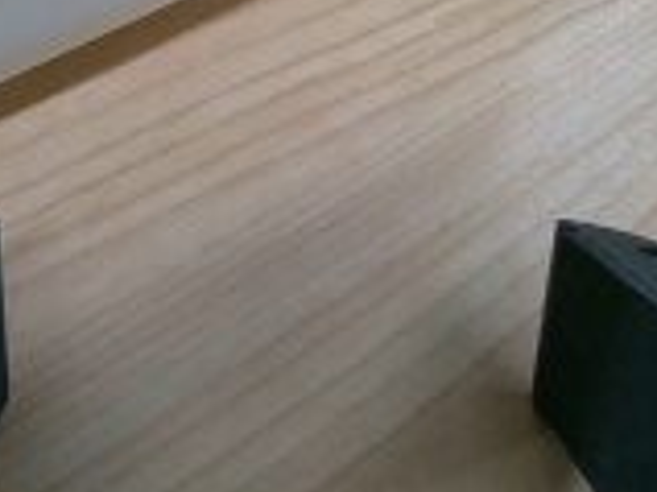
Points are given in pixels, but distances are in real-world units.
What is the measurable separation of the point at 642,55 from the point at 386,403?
6.9 cm

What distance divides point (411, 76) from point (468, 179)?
1.9cm

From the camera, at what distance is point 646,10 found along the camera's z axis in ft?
0.480

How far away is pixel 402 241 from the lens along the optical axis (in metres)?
0.120

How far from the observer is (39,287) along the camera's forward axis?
0.109m

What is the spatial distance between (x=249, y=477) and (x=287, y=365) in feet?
0.047

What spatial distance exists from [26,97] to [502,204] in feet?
0.221

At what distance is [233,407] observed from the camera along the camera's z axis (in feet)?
0.347

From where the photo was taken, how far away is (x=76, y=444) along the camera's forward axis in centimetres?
10.1

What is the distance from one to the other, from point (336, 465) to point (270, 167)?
0.041 metres

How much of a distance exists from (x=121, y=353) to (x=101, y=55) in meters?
0.047

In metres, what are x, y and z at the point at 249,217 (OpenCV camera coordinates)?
(-0.011, -0.004, 0.118)

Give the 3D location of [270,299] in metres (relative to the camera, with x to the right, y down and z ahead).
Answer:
(-0.008, 0.007, 0.113)

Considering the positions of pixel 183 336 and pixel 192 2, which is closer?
pixel 183 336

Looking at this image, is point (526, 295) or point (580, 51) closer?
point (526, 295)

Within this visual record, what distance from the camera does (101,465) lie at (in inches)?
3.94

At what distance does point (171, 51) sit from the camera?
0.130m

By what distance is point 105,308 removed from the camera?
109 mm

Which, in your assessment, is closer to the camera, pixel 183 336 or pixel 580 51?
pixel 183 336

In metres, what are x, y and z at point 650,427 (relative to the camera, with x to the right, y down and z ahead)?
(0.027, 0.015, 0.081)

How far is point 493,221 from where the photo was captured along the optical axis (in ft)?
0.406
